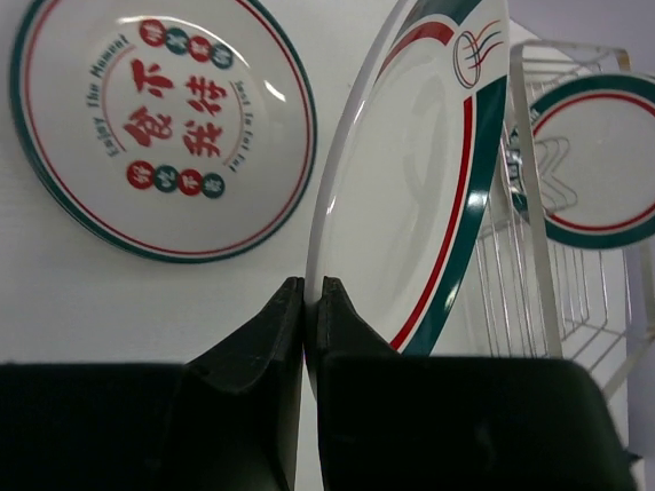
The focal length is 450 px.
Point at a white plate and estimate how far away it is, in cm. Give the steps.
Position in the image: (162, 102)
Opposite edges: (13, 109), (313, 109)
Size in the image = 313 - 13 = 300 px
True size ≈ 19.5 cm
Depth = focal length * true size / size in the image = 450 * 19.5 / 300 = 29.2 cm
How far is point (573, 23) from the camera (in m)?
0.616
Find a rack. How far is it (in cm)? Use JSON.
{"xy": [546, 299], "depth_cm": 42.4}
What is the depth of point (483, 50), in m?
0.218
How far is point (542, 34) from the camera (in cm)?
64.4
